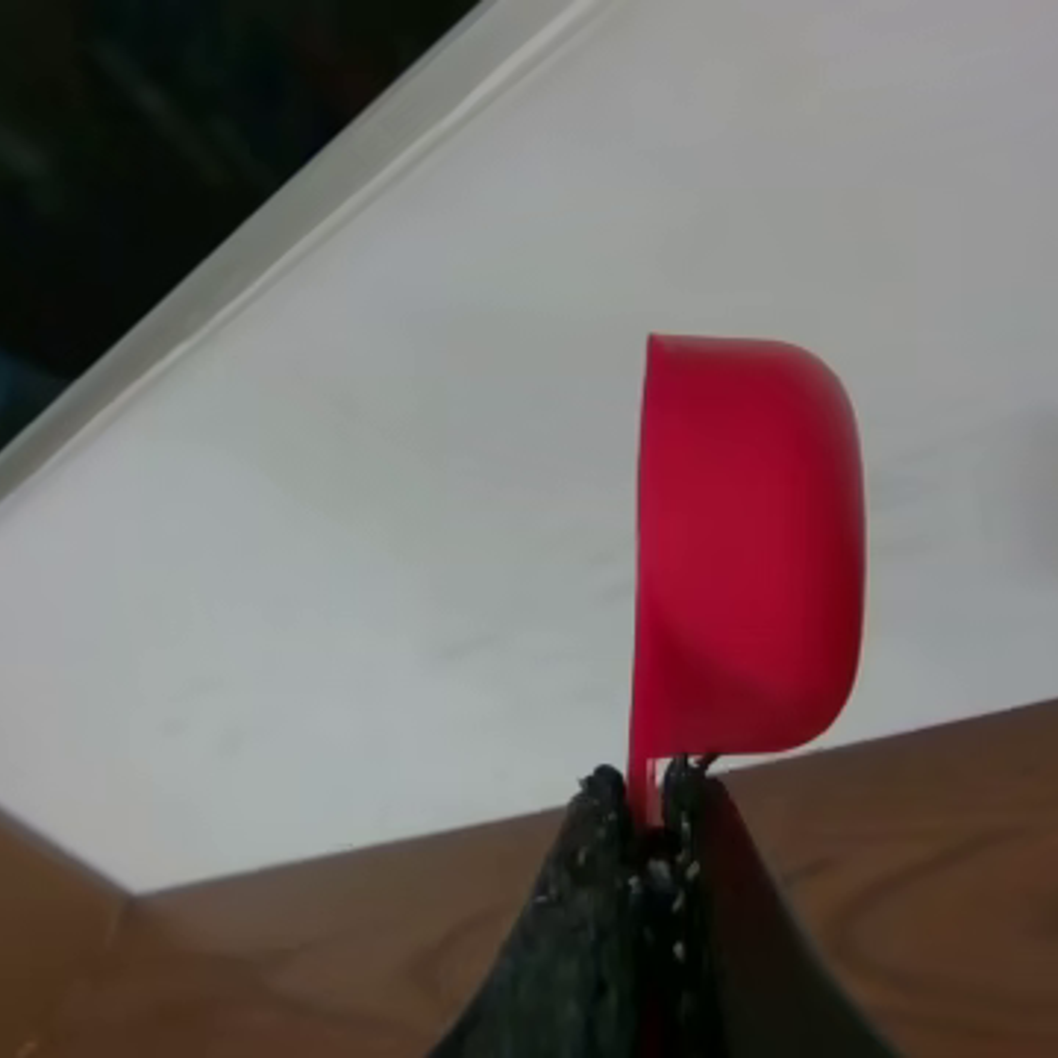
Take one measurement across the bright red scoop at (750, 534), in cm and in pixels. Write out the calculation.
True span ≈ 4.6 cm
Opposite edges: (743, 751), (757, 343)
Apparent span = √((757 - 743)² + (751 - 343)²) = 408 px
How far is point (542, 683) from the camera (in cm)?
53.9
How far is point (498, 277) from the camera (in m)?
0.37
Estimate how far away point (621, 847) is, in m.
0.09
